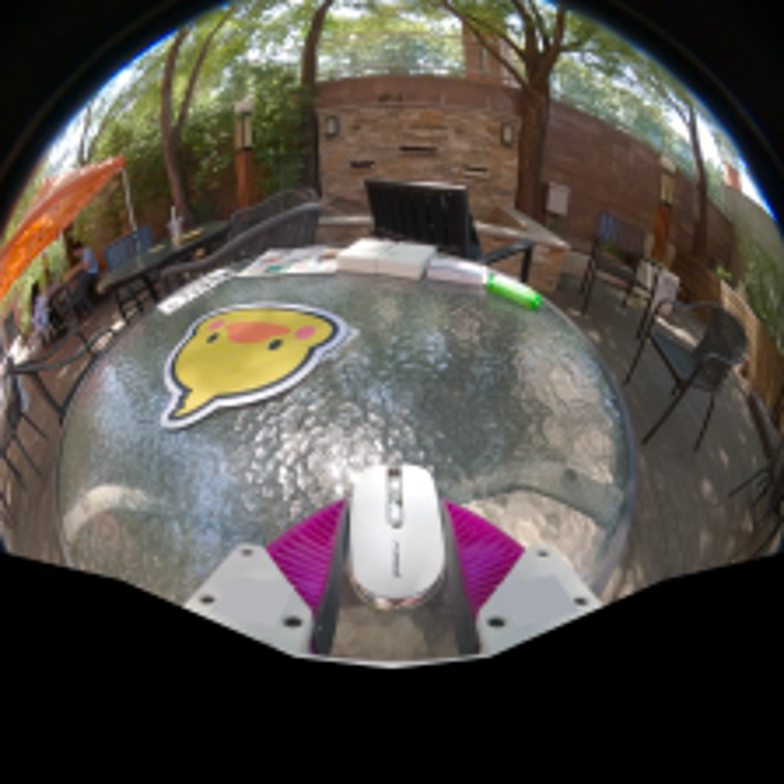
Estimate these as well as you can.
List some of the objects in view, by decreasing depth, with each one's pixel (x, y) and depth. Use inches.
1. black metal chair: [617, 250], 114.1 in
2. black metal chair: [281, 201], 76.5 in
3. black metal chair: [435, 215], 34.7 in
4. black metal chair: [299, 225], 32.7 in
5. white box: [362, 257], 19.5 in
6. white box: [411, 260], 19.2 in
7. green highlighter: [498, 285], 17.7 in
8. yellow bird mouse pad: [243, 355], 12.9 in

